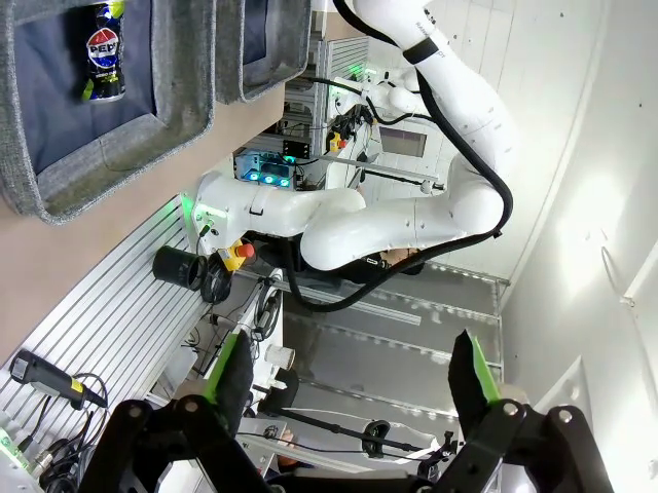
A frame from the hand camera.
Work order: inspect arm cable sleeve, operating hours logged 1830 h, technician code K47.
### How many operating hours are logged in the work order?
The work order logs 1830 h of operation.

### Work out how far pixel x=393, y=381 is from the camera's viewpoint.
3.02 m.

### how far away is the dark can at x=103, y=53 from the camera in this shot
0.28 m.

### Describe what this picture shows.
A wrist camera view, turned on its side, shows a white robot arm with a black cable in a workspace, grey fabric bins with a Pepsi can in one of them, and dark gripper fingers at the edge of the frame.

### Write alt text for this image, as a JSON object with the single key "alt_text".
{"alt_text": "Sideways view from a gripper camera of a white robot arm beside grey fabric bins, one holding a soda can."}

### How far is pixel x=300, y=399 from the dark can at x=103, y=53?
2.98 m.

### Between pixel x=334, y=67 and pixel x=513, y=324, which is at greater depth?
Pixel x=513, y=324.

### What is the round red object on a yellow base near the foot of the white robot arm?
It is an emergency stop button.

